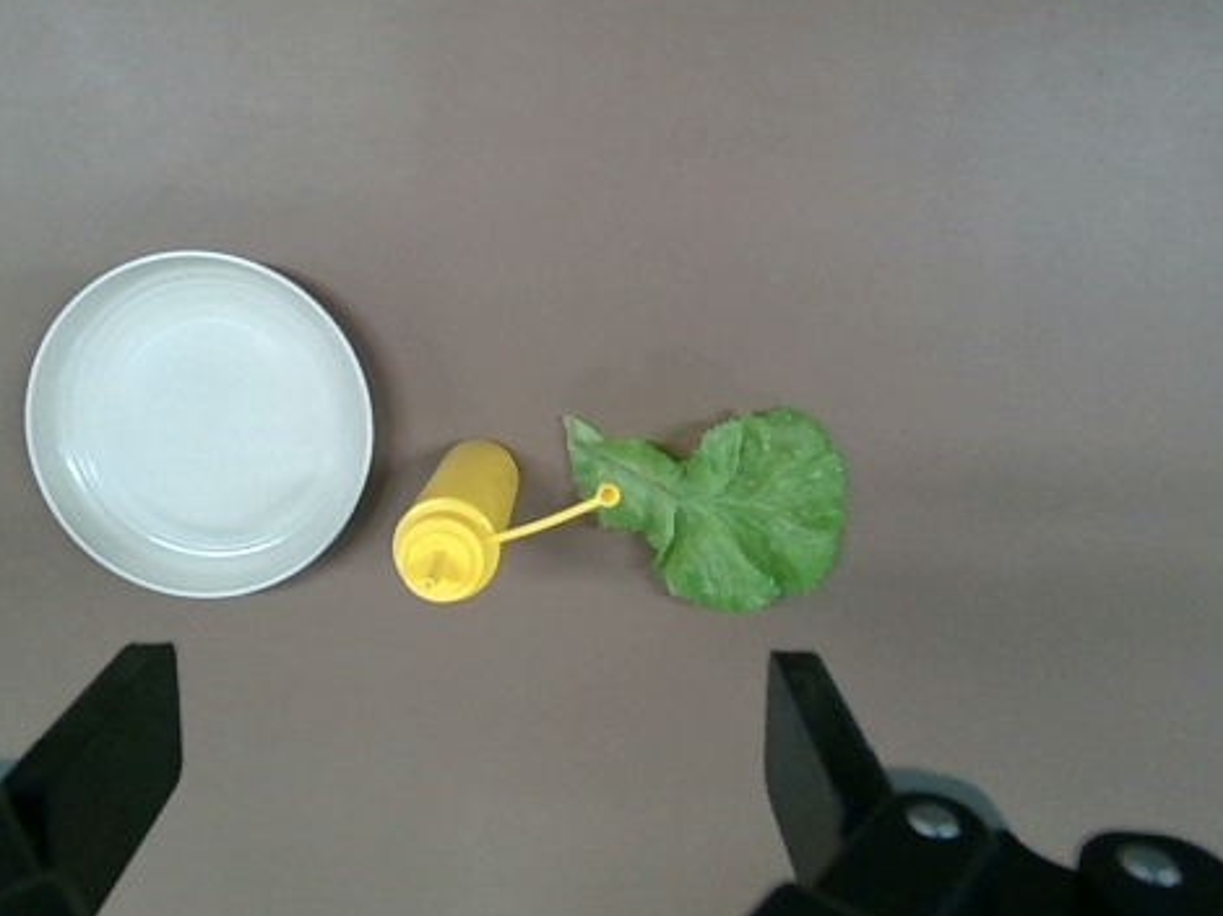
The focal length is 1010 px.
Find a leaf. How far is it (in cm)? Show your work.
Position in the image: (740, 519)
Opposite edges: (600, 516), (841, 507)
Size in pixels = sqrt((841 - 600)^2 + (516 - 507)^2) = 241 px
Real size ≈ 13.8 cm
Distance = focal length * real size / size in pixels = 1010 * 13.8 / 241 = 57.8 cm
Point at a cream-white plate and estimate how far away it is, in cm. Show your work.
Position in the image: (196, 394)
Opposite edges: (199, 253), (199, 597)
Size in pixels = 597 - 253 = 344 px
Real size ≈ 19.6 cm
Distance = focal length * real size / size in pixels = 1010 * 19.6 / 344 = 57.5 cm
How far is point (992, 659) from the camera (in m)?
0.587
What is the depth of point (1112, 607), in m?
0.582
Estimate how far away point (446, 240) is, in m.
0.575
